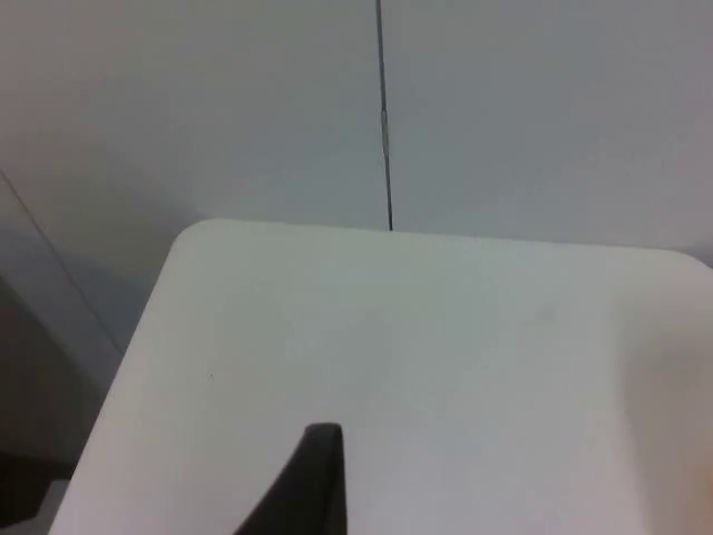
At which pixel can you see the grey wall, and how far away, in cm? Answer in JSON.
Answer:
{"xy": [224, 100], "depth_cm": 58.9}

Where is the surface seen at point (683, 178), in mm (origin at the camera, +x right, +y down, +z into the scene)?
(268, -84, 573)

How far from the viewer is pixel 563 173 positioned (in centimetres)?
58.9

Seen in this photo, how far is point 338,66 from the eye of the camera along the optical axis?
0.542m

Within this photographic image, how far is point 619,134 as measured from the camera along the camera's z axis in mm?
549

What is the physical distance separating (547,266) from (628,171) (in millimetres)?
114

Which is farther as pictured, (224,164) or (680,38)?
(224,164)

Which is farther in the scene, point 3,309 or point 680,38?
point 3,309

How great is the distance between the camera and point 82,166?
0.683 metres

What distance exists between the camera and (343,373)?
22.83 inches

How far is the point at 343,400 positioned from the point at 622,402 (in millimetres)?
222

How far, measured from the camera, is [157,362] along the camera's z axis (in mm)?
601

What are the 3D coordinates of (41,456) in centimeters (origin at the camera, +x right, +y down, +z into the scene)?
(-63.6, 35.2, 137.4)

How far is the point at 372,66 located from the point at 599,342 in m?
0.297

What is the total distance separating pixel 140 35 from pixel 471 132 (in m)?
0.278

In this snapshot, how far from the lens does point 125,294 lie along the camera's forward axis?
0.854 m

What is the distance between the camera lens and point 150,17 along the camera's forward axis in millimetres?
535

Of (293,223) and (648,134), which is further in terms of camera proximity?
(293,223)
